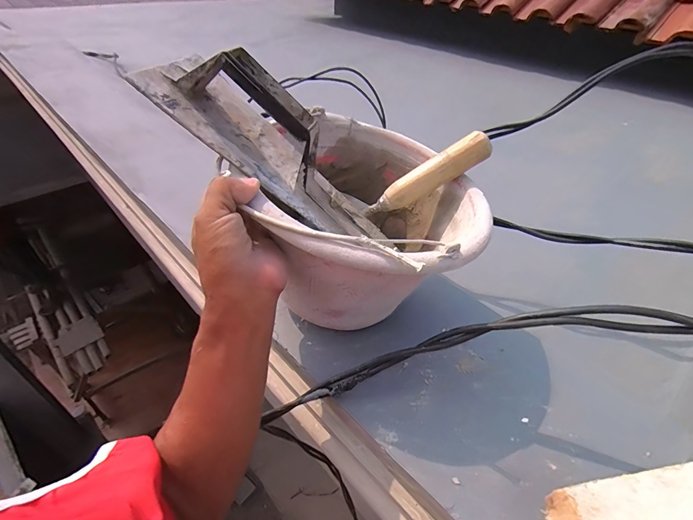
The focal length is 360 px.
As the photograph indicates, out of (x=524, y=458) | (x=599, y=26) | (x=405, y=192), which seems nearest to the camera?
(x=524, y=458)

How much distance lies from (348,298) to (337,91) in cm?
72.1

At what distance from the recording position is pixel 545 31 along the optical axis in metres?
1.562

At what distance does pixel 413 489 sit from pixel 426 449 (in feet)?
0.109

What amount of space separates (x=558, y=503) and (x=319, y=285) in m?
0.230

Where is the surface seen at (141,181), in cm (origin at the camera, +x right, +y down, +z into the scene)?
(-37.8, -14.5, 66.8)

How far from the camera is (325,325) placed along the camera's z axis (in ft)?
1.313

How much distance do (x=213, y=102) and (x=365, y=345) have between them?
0.940ft

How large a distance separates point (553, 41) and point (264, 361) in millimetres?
1873

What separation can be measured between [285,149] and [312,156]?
0.122 ft

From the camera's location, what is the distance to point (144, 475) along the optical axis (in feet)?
0.834

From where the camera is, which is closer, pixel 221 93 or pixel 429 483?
pixel 429 483

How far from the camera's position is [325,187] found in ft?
1.224

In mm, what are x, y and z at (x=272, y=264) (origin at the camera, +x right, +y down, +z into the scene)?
(-58, 4, 281)

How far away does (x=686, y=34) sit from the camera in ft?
4.162

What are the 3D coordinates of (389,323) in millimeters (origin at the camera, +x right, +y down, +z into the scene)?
(50, 75, 425)

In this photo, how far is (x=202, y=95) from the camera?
317 millimetres

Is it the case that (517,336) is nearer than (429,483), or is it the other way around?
(429,483)

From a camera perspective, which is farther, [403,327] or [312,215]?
[403,327]

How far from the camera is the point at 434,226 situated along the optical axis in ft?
1.399

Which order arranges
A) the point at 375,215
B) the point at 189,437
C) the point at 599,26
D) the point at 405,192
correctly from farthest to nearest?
1. the point at 599,26
2. the point at 375,215
3. the point at 405,192
4. the point at 189,437

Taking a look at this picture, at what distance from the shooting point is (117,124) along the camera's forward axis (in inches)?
31.43

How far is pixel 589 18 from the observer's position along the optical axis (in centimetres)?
146.3
